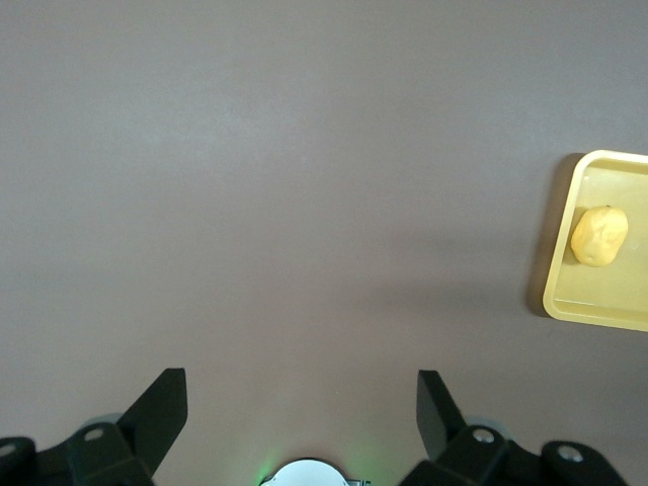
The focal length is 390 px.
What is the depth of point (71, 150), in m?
0.62
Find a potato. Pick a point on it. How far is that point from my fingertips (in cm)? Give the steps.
Where the fingertips would meet: pixel (302, 395), depth ≈ 16.4 cm
Potato: pixel (600, 236), depth ≈ 56.1 cm
Ahead = object depth - fingertip depth = 56.1 - 16.4 = 39.7 cm
Right of the fingertips ≈ 40.5 cm
Down from the fingertips ≈ -7.8 cm
Distance = √(ahead² + right² + down²) = √(39.7² + 40.5² + (-7.8)²) = 57.2 cm
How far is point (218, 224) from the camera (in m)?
0.63
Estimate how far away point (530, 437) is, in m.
0.66
